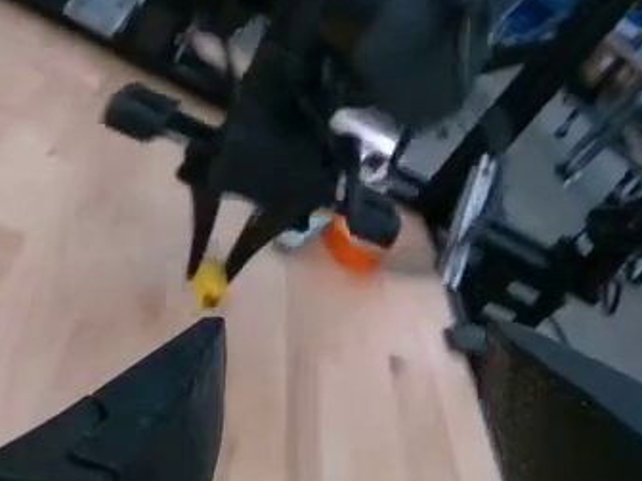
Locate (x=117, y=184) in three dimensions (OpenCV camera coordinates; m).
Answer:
(-0.153, -0.043, 0.459)

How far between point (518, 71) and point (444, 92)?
0.397 meters

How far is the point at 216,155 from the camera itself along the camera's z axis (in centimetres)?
31.6

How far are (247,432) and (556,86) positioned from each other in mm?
476

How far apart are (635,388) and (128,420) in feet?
0.201

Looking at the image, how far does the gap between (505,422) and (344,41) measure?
0.710 feet

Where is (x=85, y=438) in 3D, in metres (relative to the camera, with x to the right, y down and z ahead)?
(-0.025, 0.021, 0.063)

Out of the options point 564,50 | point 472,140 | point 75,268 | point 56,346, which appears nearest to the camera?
point 56,346

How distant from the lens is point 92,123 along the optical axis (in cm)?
49.7

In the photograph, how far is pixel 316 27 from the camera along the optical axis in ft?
0.991

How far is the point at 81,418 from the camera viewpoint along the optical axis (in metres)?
0.068

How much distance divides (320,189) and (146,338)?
14.9 centimetres

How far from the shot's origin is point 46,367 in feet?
1.044

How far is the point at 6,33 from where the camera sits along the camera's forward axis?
51.9 cm

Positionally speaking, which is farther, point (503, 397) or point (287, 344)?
point (287, 344)

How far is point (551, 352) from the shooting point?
3.56 inches

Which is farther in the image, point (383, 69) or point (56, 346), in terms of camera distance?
point (56, 346)

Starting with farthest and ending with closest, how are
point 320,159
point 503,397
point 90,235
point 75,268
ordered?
1. point 90,235
2. point 75,268
3. point 320,159
4. point 503,397

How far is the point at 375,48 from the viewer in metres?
0.260

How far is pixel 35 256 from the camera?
36.5 centimetres

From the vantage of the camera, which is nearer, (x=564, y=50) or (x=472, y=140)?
(x=564, y=50)

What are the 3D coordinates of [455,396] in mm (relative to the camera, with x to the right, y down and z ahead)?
(110, 127, 514)

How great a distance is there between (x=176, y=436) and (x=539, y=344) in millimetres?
54
